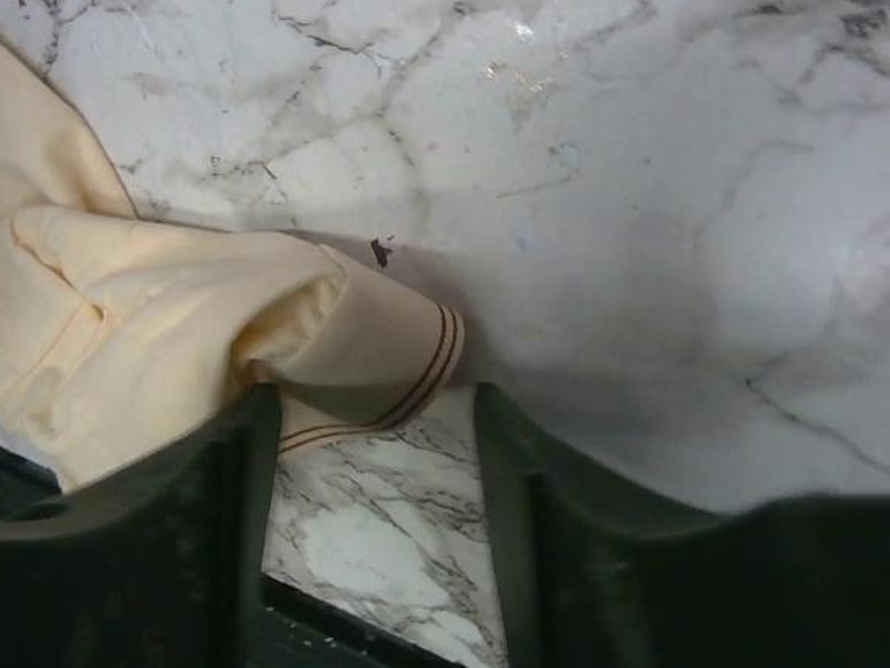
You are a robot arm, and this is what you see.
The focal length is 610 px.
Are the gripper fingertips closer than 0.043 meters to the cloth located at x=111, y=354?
No.
